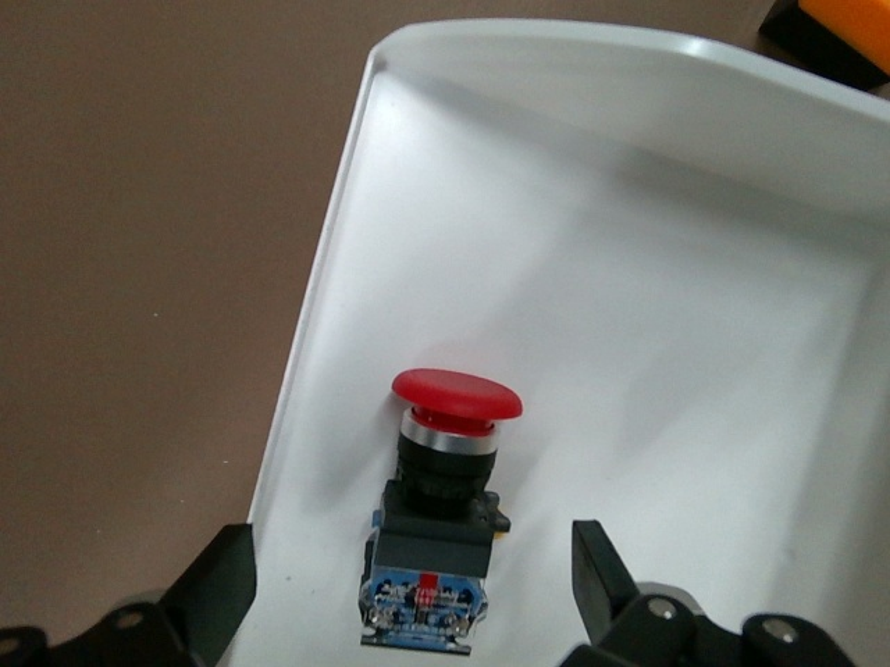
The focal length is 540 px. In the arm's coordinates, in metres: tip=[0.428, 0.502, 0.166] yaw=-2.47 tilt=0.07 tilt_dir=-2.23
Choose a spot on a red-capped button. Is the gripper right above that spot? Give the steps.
Red-capped button: at (441, 473)
Where the gripper would land: (412, 531)
Gap right in the picture ≈ 0.009 m
Gap up in the picture ≈ 0.022 m
Picture right, in the arm's axes = (cos(yaw), sin(yaw)) = (cos(-2.47), sin(-2.47)) = (-0.783, -0.622)
Picture up, in the arm's axes = (-sin(yaw), cos(yaw)) = (0.622, -0.783)
Move = gap right · picture right + gap up · picture up = 0.009 · (-0.783, -0.622) + 0.022 · (0.622, -0.783) = (0.007, -0.023) m
New position = tip + move = (0.428, 0.502) + (0.007, -0.023) = (0.435, 0.479) m
Distance to move = √(0.007² + (-0.023)²) = 0.024 m
Lined up (within 0.02 m)? 0.024 ≥ 0.02, so no
